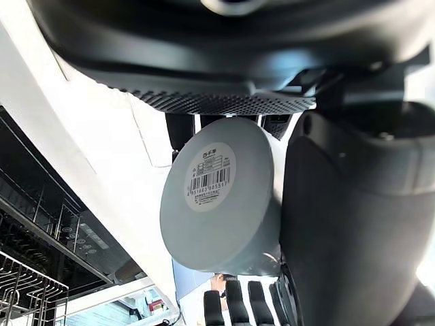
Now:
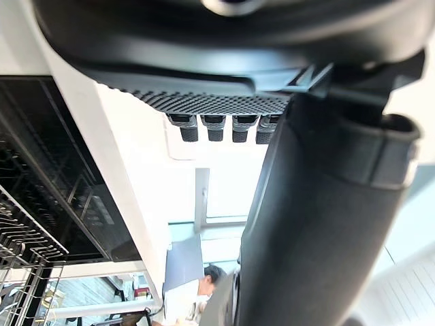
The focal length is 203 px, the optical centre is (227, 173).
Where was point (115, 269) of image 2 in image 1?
[123, 292]
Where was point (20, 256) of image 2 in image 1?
[17, 304]
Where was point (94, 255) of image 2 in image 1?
[96, 283]
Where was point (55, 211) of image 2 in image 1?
[44, 248]
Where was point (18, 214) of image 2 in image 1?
[4, 262]
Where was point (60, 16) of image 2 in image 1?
on the gripper
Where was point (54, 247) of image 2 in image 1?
[52, 286]
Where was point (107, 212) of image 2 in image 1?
[98, 237]
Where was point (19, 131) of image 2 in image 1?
out of view
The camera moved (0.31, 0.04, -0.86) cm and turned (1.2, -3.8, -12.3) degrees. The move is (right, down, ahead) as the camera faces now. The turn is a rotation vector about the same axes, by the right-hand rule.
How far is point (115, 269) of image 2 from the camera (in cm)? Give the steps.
Match in image 1: (123, 292)
Lens distortion: small
With the camera's turn undone = (123, 292) rotated by (-1.2, 3.8, 12.3) degrees = (116, 270)
Parallax in x = 116 - 115 = 1 px, too small to triangulate
Estimated depth: about 68.5 cm
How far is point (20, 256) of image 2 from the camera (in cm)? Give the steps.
Match in image 1: (17, 304)
Lens distortion: too large to triangulate
Estimated depth: about 52.7 cm
